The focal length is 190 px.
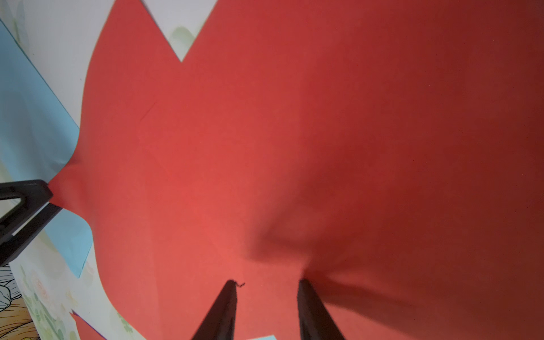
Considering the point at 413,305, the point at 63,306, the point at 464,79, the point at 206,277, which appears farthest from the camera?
the point at 63,306

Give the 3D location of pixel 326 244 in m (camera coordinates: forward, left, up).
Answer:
(0.089, -0.028, -0.029)

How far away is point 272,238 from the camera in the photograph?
102 mm

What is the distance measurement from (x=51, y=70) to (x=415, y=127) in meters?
0.260

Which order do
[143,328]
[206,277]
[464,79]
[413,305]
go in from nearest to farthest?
[464,79] < [413,305] < [206,277] < [143,328]

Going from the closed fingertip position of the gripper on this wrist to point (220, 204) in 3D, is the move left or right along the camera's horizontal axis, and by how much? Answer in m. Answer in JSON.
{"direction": "left", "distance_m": 0.029}

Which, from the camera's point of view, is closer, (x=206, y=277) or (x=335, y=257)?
(x=335, y=257)

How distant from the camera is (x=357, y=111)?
7.0cm

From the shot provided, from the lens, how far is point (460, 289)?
0.228 feet

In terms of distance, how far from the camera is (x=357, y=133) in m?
0.072

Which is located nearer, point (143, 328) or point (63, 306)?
point (143, 328)

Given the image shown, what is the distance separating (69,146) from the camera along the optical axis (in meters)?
0.177

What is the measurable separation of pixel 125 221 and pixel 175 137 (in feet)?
0.333

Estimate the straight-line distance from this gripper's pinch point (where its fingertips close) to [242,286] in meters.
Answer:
0.036

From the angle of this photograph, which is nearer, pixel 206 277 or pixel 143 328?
pixel 206 277

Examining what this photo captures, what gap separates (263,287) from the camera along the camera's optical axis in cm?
11.5

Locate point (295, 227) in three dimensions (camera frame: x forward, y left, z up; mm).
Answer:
(94, -14, -23)

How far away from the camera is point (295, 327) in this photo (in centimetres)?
11.2

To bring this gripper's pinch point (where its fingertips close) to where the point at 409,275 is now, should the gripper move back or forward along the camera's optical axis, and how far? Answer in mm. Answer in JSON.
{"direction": "back", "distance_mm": 19}

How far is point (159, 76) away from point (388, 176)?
0.125 m

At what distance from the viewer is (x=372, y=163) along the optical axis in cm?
7.3

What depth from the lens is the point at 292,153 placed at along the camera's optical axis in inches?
3.36

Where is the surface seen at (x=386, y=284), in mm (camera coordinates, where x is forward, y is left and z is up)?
(81, -51, -43)

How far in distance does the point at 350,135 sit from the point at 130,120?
0.138 meters

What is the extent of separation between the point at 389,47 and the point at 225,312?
0.104m

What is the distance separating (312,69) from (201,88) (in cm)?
5.8

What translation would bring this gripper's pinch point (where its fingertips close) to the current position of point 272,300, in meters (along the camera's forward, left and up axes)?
(0.019, -0.002, -0.019)
